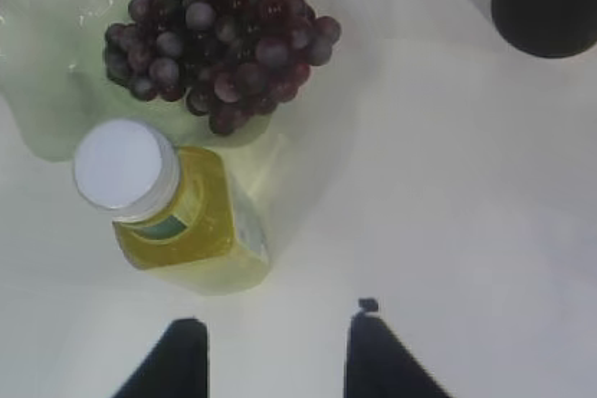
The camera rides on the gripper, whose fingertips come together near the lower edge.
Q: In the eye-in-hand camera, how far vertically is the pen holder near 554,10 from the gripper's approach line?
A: up by 1.9 cm
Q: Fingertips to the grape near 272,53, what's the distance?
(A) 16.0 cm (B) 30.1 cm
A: B
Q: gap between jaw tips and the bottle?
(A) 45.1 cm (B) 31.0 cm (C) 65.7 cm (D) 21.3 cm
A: D
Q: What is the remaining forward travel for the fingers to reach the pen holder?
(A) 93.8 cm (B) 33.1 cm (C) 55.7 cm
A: B
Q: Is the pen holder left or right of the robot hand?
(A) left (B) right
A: B
